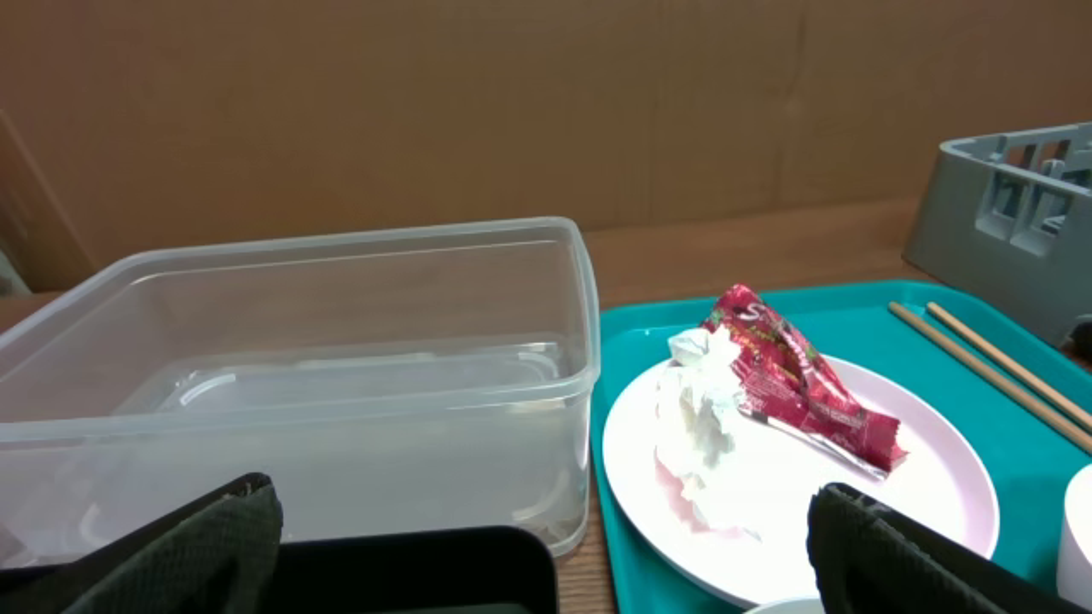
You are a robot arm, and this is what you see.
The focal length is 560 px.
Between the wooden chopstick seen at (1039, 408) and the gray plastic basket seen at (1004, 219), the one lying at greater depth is the gray plastic basket.
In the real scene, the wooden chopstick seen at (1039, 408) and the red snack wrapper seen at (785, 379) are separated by 14.9 cm, point to point.
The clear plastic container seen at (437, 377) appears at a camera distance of 39.7 cm.
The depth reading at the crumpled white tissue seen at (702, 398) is 28.3 cm.
